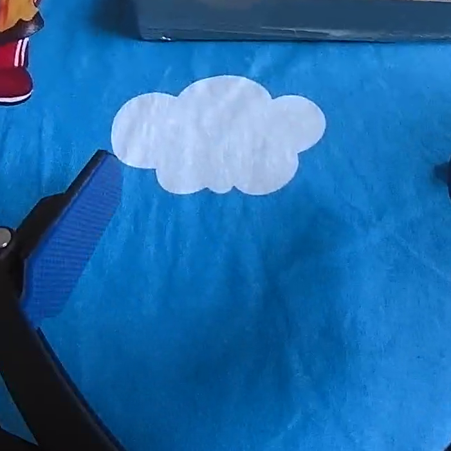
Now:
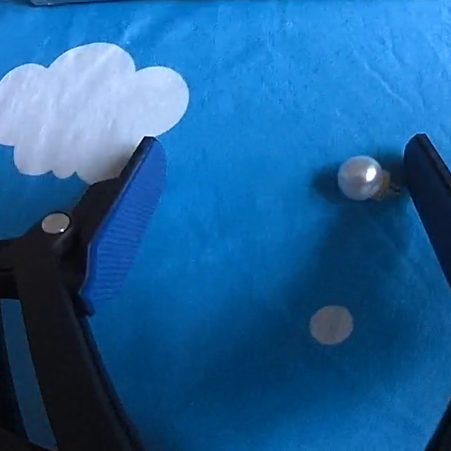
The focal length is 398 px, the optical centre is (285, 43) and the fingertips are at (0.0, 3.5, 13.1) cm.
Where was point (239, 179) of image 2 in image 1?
[381, 176]
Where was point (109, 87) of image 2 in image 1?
[251, 113]
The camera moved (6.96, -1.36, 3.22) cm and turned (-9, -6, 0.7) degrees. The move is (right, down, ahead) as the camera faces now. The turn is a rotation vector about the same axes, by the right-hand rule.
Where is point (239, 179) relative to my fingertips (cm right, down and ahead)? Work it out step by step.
Same point in image 1: (381, 176)
Lens distortion: noticeable, but triangulation still works here
Corrected for the turn = (381, 176) rotated by (9, 6, -0.7) degrees = (423, 111)
Shift in x = 423 - 239 = 184 px
Pixels from centre = 423 - 285 = 138 px
Depth = (focal length * move right - pixels from centre * move ahead) / shift = (398 * 6.96 - 138 * 3.22) / 184 = (2770.08 - 444.36) / 184 = 2325.72 / 184 = 12.6 cm
Right of the camera: about -1.6 cm
Down from the camera: about 4.5 cm
From the fingertips = (right, down, depth) - fingertips = (-1.6, 4.5, 12.6) - (0.0, 3.5, 13.1) = (-1.6, 1.0, -0.5) cm
If I closed now, would that point be between the fingertips? yes
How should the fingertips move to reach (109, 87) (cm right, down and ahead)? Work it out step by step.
Same point in image 1: (251, 113)
Lens distortion: noticeable, but triangulation still works here
Corrected for the turn = (251, 113) rotated by (9, 6, -0.7) degrees = (294, 50)
Shift in x = 294 - 109 = 185 px
Pixels from centre = 294 - 285 = 9 px
Depth = (focal length * move right - pixels from centre * move ahead) / shift = (398 * 6.96 - 9 * 3.22) / 185 = (2770.08 - 28.98) / 185 = 2741.1 / 185 = 14.8 cm
Right of the camera: about -7.1 cm
Down from the camera: about 1.8 cm
From the fingertips = (right, down, depth) - fingertips = (-7.1, 1.8, 14.8) - (0.0, 3.5, 13.1) = (-7.1, -1.7, 1.7) cm
If I closed now, would that point be between the fingertips? no
